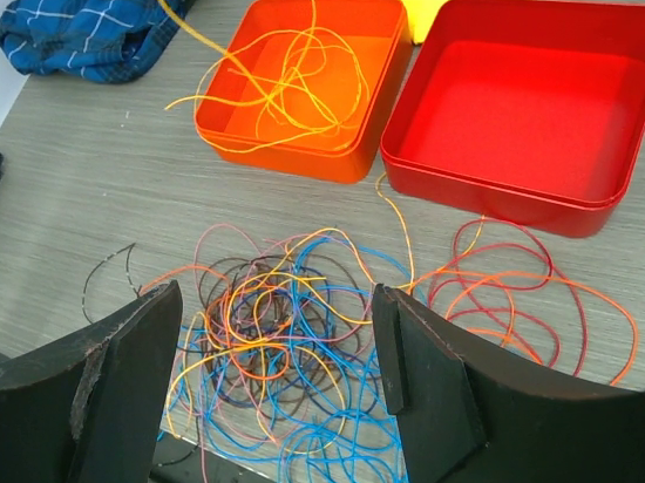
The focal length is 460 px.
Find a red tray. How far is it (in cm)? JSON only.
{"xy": [516, 124], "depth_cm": 41.5}
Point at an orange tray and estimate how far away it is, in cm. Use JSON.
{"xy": [371, 22], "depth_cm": 49.0}
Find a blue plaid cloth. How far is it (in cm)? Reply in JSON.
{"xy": [89, 21], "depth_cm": 63.8}
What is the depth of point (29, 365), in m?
0.081
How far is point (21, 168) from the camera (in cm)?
64.2
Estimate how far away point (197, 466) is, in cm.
41.6
